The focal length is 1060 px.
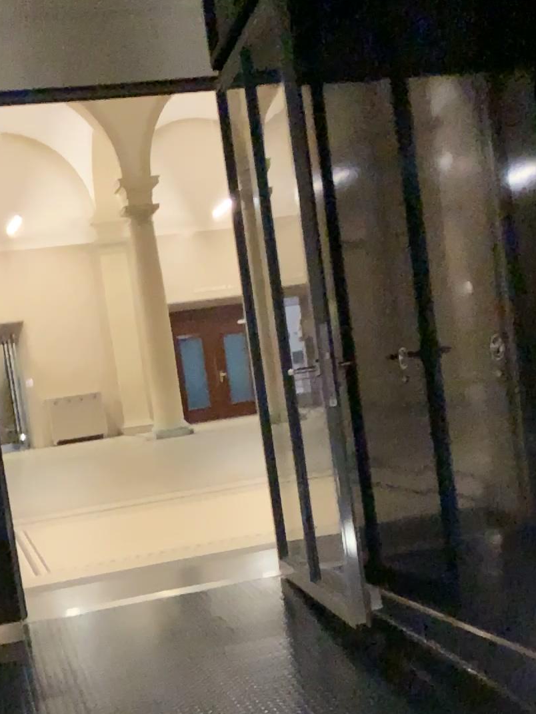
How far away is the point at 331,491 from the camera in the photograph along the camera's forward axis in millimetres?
4580

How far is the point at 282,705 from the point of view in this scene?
361 cm

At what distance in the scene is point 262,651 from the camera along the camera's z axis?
168 inches

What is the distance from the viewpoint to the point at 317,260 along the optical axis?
4.16 meters

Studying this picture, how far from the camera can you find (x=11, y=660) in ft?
14.0

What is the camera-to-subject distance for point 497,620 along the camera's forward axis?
3.61 metres
